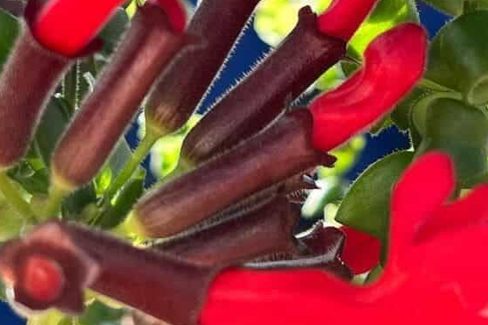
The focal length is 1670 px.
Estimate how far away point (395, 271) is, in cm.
19.1
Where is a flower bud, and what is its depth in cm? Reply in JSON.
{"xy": [293, 57], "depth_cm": 23.5}
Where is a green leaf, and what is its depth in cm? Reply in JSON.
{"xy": [477, 58], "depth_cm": 23.8}
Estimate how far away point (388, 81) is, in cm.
22.2
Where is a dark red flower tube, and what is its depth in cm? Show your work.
Position in the image: (289, 139)
Edge pixels: (137, 231), (426, 50)
Size in the image = sqrt((426 - 137)**2 + (231 - 50)**2) = 341 px
True size ~ 4.6 cm
Distance from the camera = focal length * true size / size in the image = 1670 * 4.6 / 341 = 22.5 cm
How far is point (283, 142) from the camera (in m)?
0.224
